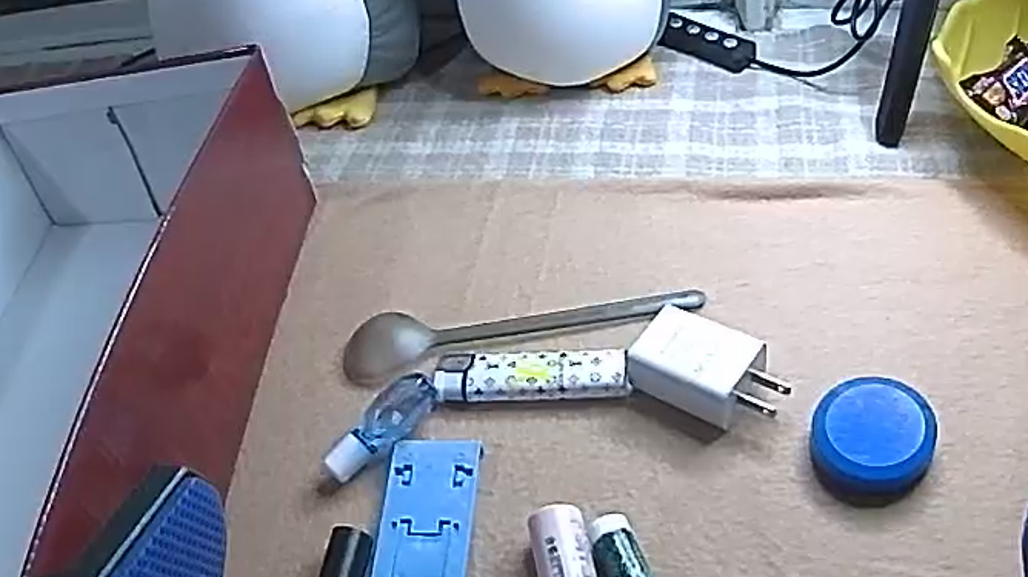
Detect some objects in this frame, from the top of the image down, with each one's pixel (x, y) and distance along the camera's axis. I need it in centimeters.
1. metal spoon: [388, 343], 42.3 cm
2. white power adapter: [708, 370], 37.4 cm
3. blue round container: [871, 437], 35.2 cm

